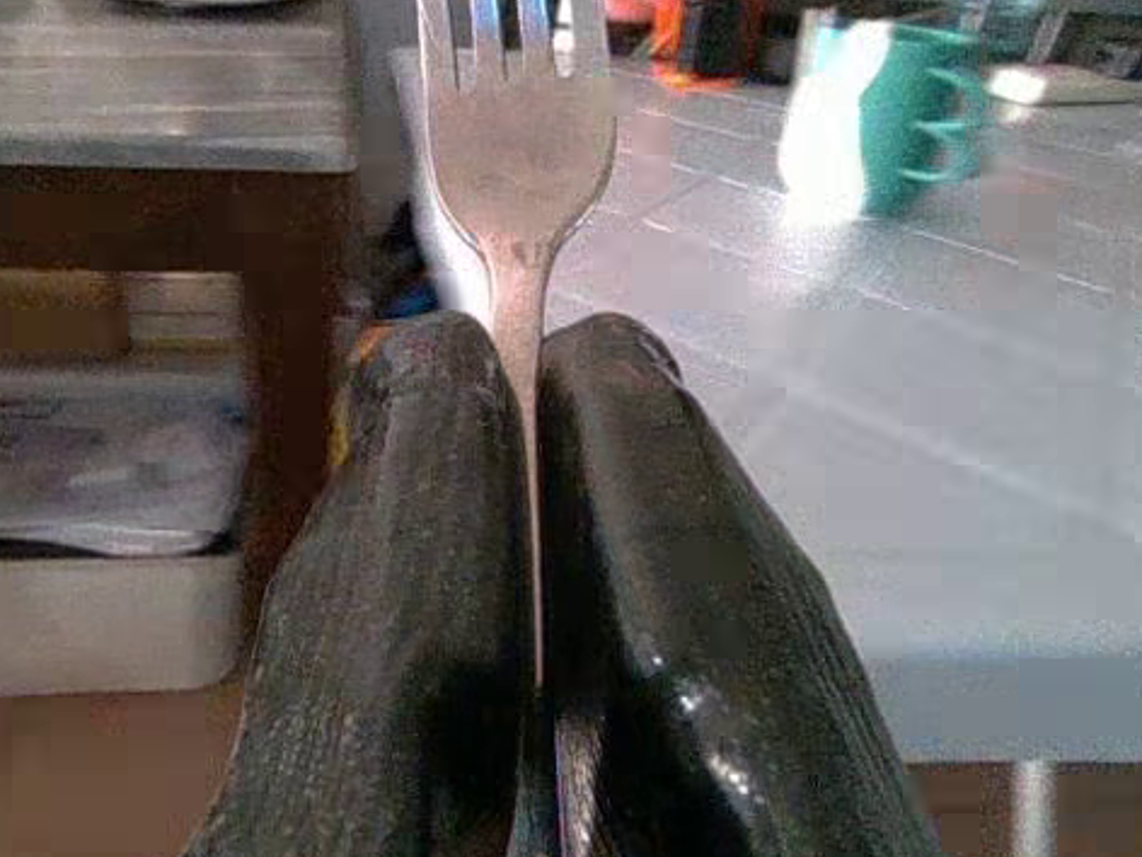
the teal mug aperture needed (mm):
89
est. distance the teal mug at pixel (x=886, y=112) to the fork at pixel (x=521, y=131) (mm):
409
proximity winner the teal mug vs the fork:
fork
